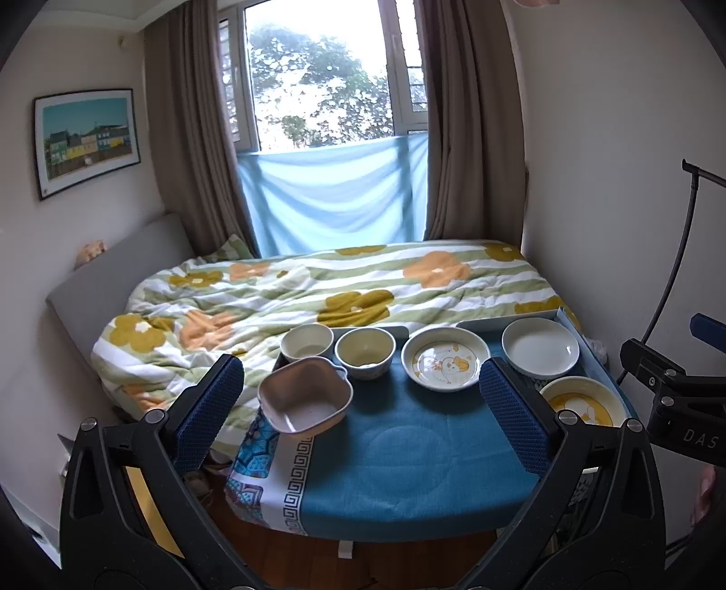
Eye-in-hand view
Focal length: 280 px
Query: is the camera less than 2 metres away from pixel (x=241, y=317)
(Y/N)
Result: Y.
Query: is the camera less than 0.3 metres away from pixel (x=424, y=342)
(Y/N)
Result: N.
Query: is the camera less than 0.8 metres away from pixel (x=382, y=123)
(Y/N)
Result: N.
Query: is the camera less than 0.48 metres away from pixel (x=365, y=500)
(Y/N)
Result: Y.
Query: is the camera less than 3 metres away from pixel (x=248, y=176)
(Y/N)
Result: Y.
